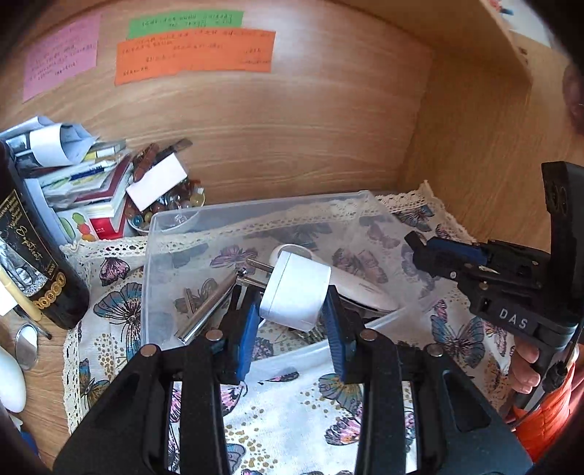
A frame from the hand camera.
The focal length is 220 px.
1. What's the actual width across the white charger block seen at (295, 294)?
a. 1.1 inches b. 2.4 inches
a.
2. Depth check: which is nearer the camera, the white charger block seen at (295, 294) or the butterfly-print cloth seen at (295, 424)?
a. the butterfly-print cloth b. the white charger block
b.
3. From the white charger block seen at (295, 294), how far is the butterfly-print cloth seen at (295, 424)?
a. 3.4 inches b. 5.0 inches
b.
